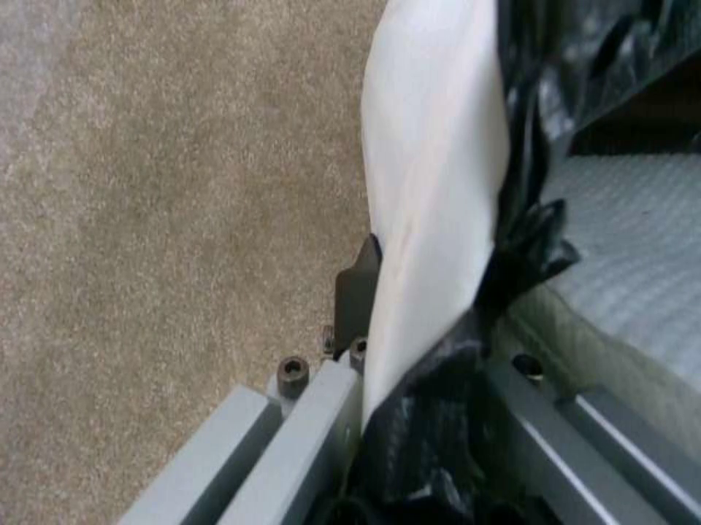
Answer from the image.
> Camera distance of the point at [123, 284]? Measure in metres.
About 0.262 m.
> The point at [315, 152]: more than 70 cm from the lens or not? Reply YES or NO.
NO
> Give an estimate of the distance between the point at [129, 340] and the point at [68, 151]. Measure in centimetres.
Estimated: 11.2 cm.
